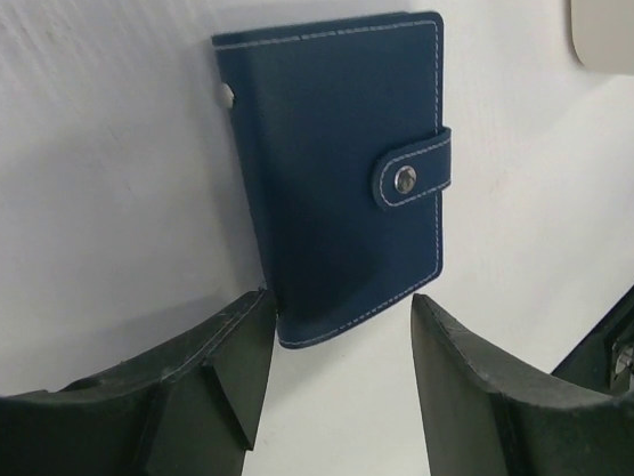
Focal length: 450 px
Q1. In the approach direction, what's the distance between the fingertips and the blue cover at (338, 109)? Give it in cm.
A1. approximately 3.4 centimeters

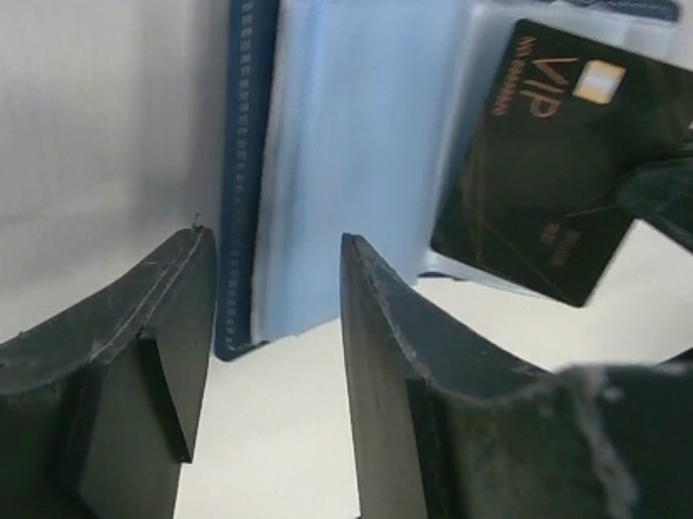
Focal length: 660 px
Q2. In the approach direction, what's the distance between the fingertips and the black VIP credit card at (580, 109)? Give it in cm.
A2. approximately 5.3 centimeters

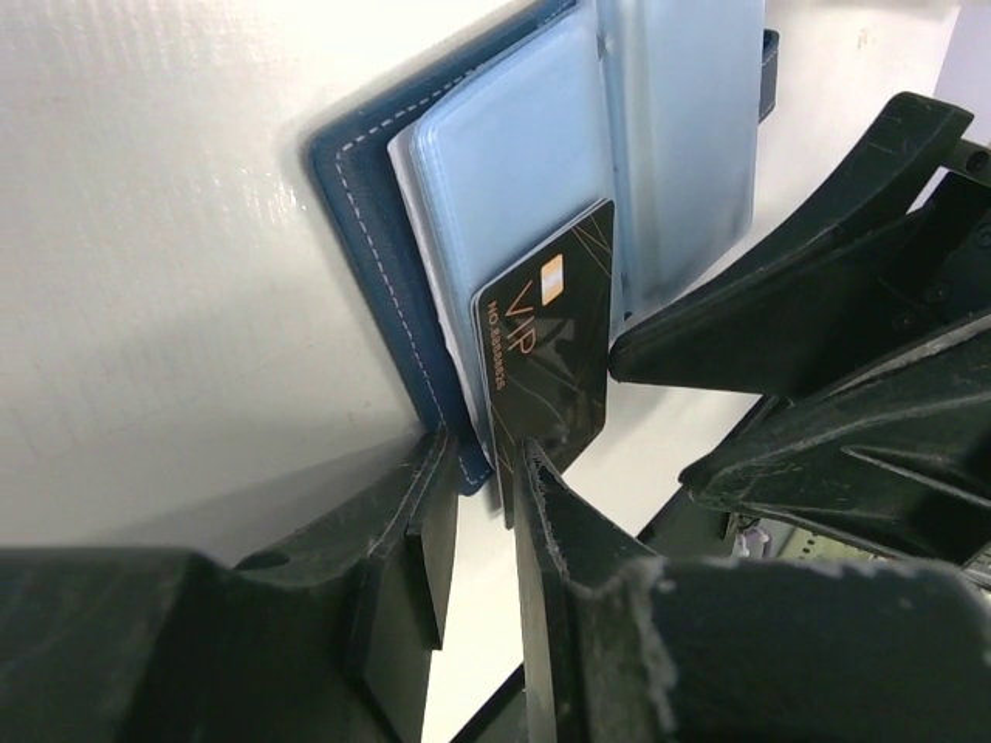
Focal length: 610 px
Q3. In the approach direction, what's the distance between the fingertips and the black VIP card? Give it in cm.
A3. approximately 2.9 centimeters

